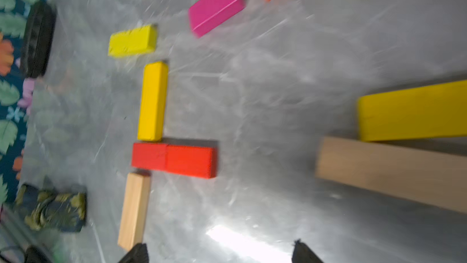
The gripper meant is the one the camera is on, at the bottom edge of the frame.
Tell me which way, left or right, the TCP should go for the yellow bar at <434, 111>.
I'd say right.
how far up or down should you move the gripper, in its own frame, to line up on the yellow bar at <434, 111>?
I'd say 5.3 cm up.
How far ahead, along the approach direction, is the yellow bar at <434, 111> from the gripper fingers?
Something like 5.2 cm.
